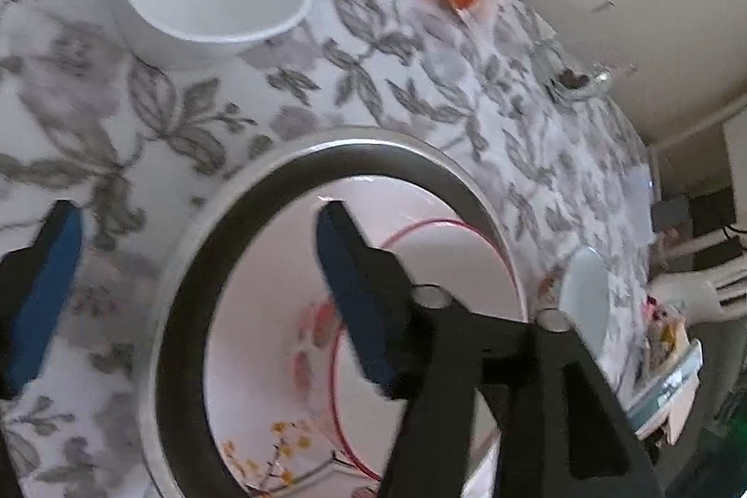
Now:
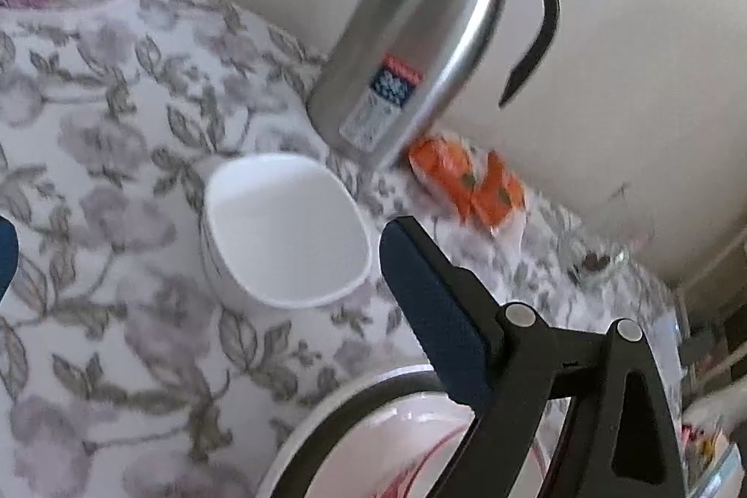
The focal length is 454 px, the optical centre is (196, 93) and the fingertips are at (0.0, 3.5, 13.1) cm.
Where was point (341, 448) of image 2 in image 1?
[267, 235]
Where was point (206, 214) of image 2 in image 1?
out of view
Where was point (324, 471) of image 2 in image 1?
[245, 264]
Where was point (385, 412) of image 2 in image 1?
[324, 194]
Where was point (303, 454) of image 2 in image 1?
[218, 238]
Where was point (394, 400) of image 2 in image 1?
[335, 182]
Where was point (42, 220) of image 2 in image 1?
out of view
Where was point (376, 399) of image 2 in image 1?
[314, 175]
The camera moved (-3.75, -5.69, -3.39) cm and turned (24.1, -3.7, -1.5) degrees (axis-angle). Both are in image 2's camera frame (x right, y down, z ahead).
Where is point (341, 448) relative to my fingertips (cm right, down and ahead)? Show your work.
Same point in image 1: (267, 235)
Lens distortion: too large to triangulate
Depth by eye ≈ 17.6 cm
Right of the camera ≈ 7.7 cm
Down from the camera ≈ 18.8 cm
From the fingertips = (right, down, depth) - fingertips = (7.7, 18.8, 17.6) - (0.0, 3.5, 13.1) = (7.7, 15.3, 4.5) cm
Would closing now pinch that exact spot? no
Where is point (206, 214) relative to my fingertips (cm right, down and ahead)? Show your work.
Same point in image 1: out of view, so can't triangulate
Depth by eye ≈ 26.3 cm
Right of the camera ≈ 0.7 cm
Down from the camera ≈ 7.2 cm
From the fingertips = (right, down, depth) - fingertips = (0.7, 7.2, 26.3) - (0.0, 3.5, 13.1) = (0.7, 3.7, 13.2) cm
Would closing now pinch that exact spot? no
